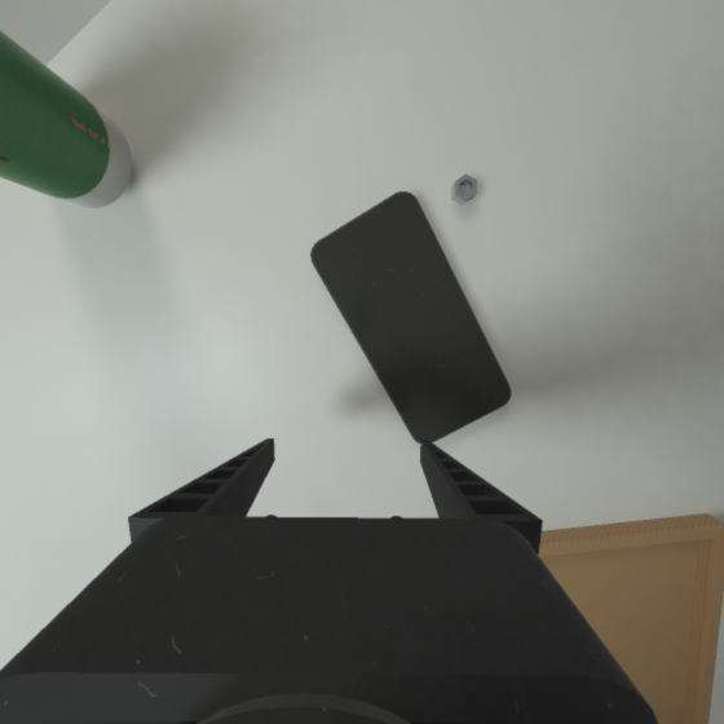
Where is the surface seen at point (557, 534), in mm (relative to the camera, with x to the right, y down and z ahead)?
(144, 127, 203)

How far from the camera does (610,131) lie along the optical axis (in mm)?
162

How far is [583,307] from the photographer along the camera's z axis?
18.0cm

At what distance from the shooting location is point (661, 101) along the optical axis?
0.16 meters

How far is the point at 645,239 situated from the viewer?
172 millimetres

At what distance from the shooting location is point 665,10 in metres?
0.15

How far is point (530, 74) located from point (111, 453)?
361 millimetres

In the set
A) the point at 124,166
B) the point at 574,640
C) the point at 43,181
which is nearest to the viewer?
the point at 574,640

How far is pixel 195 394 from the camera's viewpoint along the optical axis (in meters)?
0.19

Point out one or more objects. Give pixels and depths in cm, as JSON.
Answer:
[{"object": "nut", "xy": [471, 189], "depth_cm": 16.4}, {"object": "phone", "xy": [411, 318], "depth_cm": 17.3}]

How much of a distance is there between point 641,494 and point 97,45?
17.78 inches

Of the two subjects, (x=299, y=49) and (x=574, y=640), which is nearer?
(x=574, y=640)

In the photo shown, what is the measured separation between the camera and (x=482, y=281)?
177mm

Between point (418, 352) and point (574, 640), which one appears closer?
point (574, 640)

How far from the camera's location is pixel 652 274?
17.6 centimetres

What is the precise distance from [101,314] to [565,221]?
0.993ft

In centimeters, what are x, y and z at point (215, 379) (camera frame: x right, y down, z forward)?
(-10.0, 1.2, 18.9)

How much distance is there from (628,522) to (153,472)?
13.89 inches
